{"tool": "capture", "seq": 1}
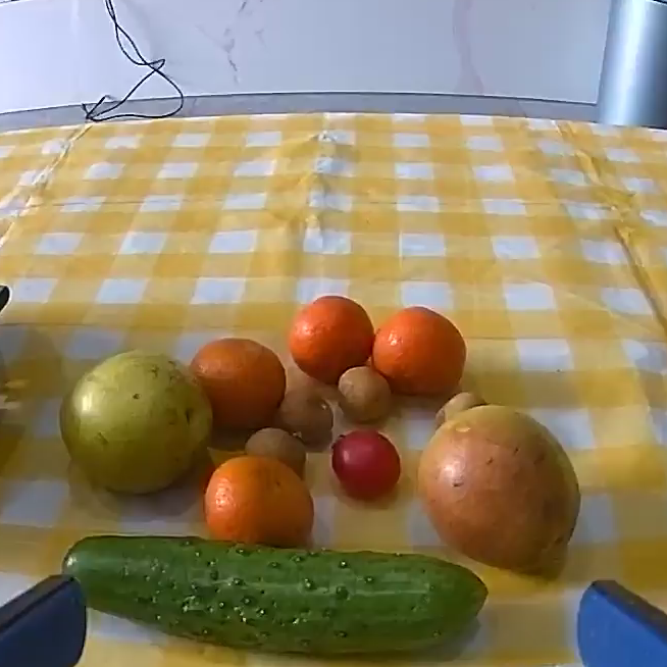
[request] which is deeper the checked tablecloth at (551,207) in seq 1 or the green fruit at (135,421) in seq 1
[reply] The checked tablecloth is more distant.
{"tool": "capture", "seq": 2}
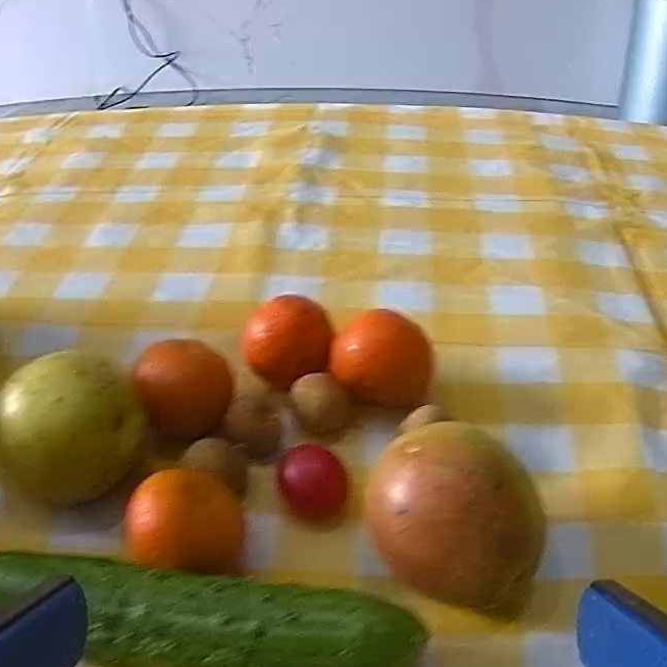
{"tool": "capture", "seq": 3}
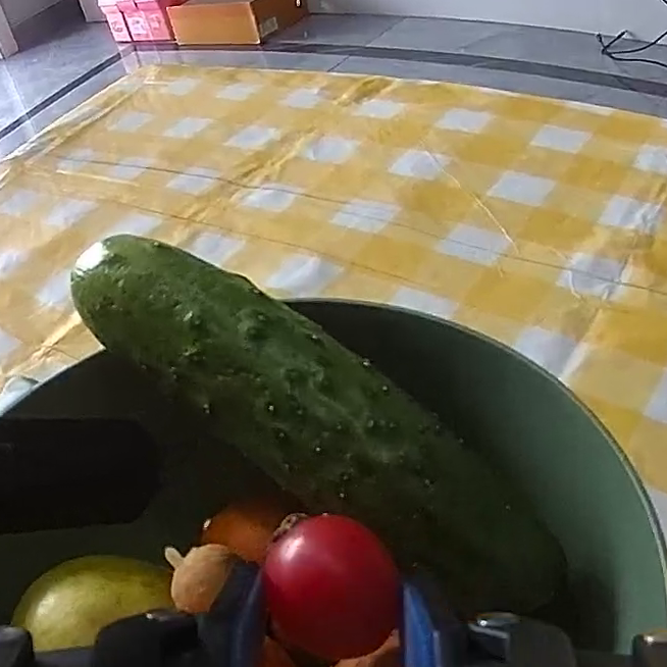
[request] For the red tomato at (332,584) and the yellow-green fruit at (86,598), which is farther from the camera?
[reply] That's the yellow-green fruit.
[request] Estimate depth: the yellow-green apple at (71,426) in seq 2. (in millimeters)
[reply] Somewhere near 273 mm.
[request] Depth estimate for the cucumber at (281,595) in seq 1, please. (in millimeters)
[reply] The depth is 263 mm.
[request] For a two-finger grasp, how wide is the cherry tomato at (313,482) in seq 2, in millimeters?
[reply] Probably around 27 mm.
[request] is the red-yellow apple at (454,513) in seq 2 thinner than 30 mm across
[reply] nope
